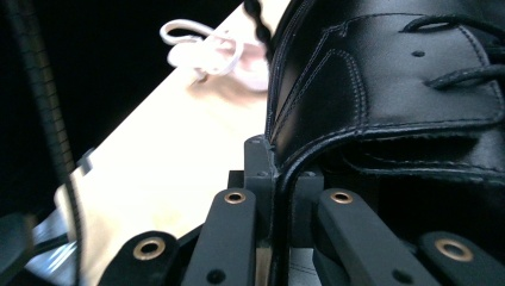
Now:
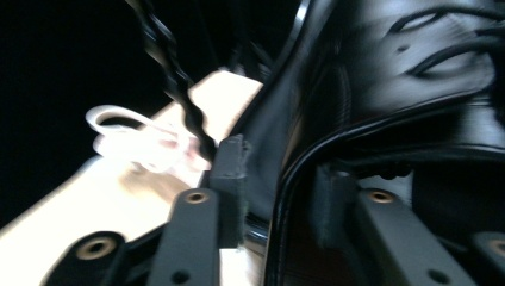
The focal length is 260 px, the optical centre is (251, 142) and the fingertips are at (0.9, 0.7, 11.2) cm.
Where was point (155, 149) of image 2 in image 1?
[216, 57]
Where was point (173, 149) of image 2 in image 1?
[231, 56]
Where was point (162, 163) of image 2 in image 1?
[223, 67]
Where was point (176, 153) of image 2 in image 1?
[234, 59]
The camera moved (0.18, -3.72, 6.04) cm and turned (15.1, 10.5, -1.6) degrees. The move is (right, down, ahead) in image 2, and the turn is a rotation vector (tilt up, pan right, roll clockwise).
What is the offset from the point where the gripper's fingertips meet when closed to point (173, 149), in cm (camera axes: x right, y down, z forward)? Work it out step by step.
In image 1: (231, 56)
Lens distortion: small
With the camera's turn undone = (231, 56) rotated by (-15.1, -10.5, 1.6) degrees = (185, 125)
Disparity in y = 125 - 149 = -24 px
Pixels from centre = 125 - 142 = -17 px
Depth = (focal length * move down - pixels from centre * move ahead) / disparity = (260 * (-3.72) - (-17) * 6.04) / (-24) = (-967.2 - (-102.68)) / (-24) = -864.52 / (-24) = 36.0 cm
Right of the camera = (x - centre x) * depth / focal length = (173 - 251) * 36.0 / 260 = -10.8 cm
Down from the camera = (y - centre y) * depth / focal length = (149 - 142) * 36.0 / 260 = 1.0 cm
Offset = (right, down, depth) - fingertips = (-10.8, 1.0, 36.0) - (0.9, 0.7, 11.2) = (-11.7, 0.3, 24.8) cm
Would the fingertips close on that exact spot? no
